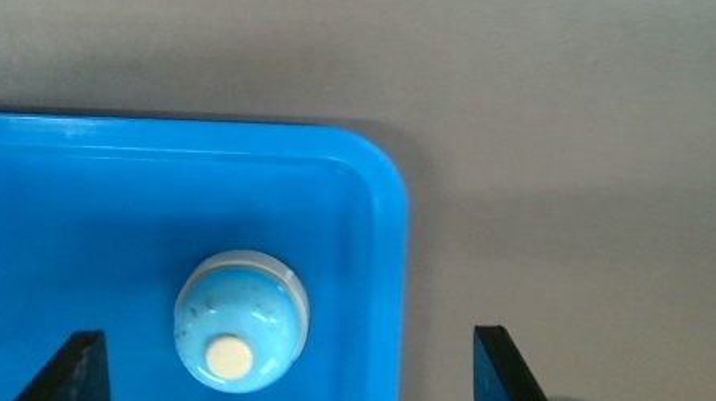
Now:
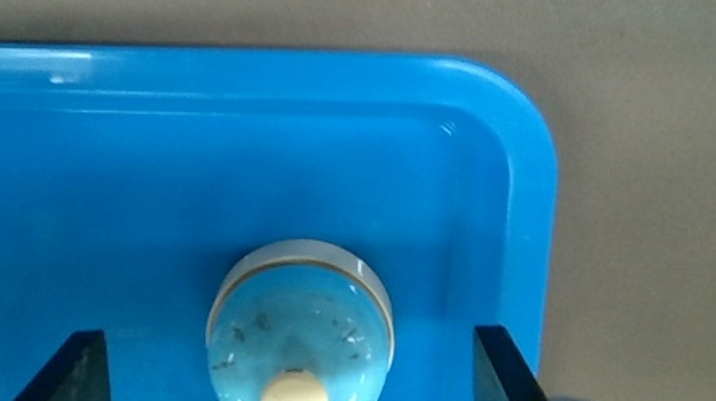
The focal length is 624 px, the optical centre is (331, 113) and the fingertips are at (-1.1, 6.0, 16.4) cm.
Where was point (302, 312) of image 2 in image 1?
[236, 298]
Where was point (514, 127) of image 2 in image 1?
[376, 176]
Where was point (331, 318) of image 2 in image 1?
[256, 302]
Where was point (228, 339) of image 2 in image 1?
[187, 315]
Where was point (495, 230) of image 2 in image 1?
[366, 243]
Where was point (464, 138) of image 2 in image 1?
[351, 182]
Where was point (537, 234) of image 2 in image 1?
[392, 247]
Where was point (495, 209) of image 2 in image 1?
[366, 229]
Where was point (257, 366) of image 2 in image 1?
[205, 333]
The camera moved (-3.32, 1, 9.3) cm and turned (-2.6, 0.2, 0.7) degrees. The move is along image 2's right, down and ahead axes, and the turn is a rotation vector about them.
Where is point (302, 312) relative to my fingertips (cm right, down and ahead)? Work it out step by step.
In image 1: (236, 298)
Lens distortion: small
With the camera's turn undone = (236, 298) rotated by (2.6, -0.2, -0.7) degrees = (237, 269)
Parallax in x = 237 - 302 = -65 px
Pixels from centre = 237 - 331 = -94 px
Depth = (focal length × move right - pixels from centre × move ahead) / parallax = (624 × (-3.32) - (-94) × 9.3) / (-65) = (-2071.68 - (-874.2)) / (-65) = -1197.48 / (-65) = 18.4 cm
Right of the camera = (x - centre x) × depth / focal length = (302 - 331) × 18.4 / 624 = -0.9 cm
Down from the camera = (y - centre y) × depth / focal length = (312 - 113) × 18.4 / 624 = 5.9 cm
Offset = (right, down, depth) - fingertips = (-0.9, 5.9, 18.4) - (-1.1, 6.0, 16.4) = (0.2, -0.1, 2.0) cm
Between the fingers? no
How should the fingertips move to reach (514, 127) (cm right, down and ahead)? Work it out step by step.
In image 1: (376, 176)
Lens distortion: small
With the camera's turn undone = (376, 176) rotated by (2.6, -0.2, -0.7) degrees = (374, 147)
Parallax in x = 374 - 514 = -140 px
Pixels from centre = 374 - 331 = 43 px
Depth = (focal length × move right - pixels from centre × move ahead) / parallax = (624 × (-3.32) - 43 × 9.3) / (-140) = (-2071.68 - 399.9) / (-140) = -2471.58 / (-140) = 17.7 cm
Right of the camera = (x - centre x) × depth / focal length = (514 - 331) × 17.7 / 624 = 5.2 cm
Down from the camera = (y - centre y) × depth / focal length = (127 - 113) × 17.7 / 624 = 0.4 cm
Offset = (right, down, depth) - fingertips = (5.2, 0.4, 17.7) - (-1.1, 6.0, 16.4) = (6.3, -5.6, 1.3) cm
Between the fingers? no
